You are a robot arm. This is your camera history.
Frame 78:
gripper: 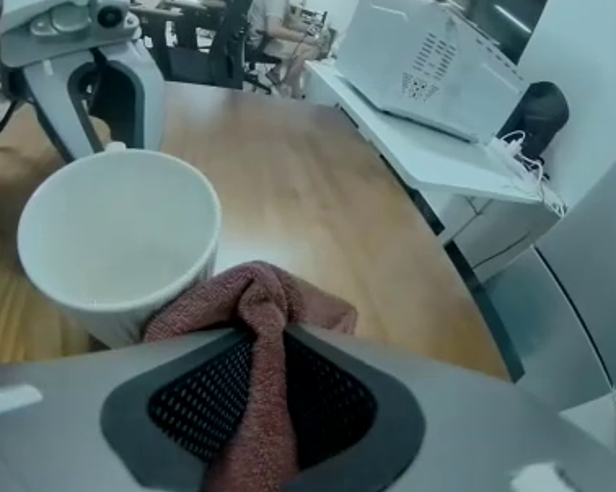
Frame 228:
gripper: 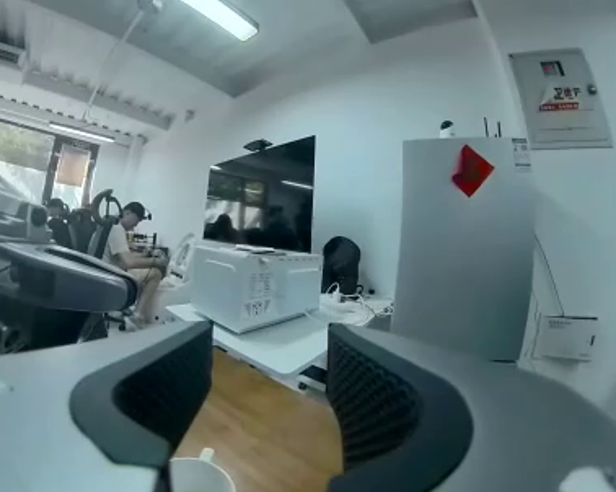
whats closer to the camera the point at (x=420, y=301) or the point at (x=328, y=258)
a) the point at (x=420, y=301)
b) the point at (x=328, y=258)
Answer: a
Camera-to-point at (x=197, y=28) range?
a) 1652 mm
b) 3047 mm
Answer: a
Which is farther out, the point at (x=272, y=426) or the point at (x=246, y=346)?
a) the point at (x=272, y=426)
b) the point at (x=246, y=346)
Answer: b
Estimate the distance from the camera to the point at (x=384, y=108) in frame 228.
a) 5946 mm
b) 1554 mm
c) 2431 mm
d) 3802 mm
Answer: b
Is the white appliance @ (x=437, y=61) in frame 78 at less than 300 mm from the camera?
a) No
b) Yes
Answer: a
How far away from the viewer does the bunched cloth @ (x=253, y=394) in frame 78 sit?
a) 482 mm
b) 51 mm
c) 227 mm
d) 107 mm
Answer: d
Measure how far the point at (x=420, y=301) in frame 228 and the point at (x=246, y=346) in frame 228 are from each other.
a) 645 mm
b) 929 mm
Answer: a
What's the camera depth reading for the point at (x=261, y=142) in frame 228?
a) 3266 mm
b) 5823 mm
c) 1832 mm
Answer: c
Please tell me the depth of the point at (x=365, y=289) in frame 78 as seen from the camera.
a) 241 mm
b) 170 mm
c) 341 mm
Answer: a
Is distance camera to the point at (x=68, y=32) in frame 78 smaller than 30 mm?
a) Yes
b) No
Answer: b
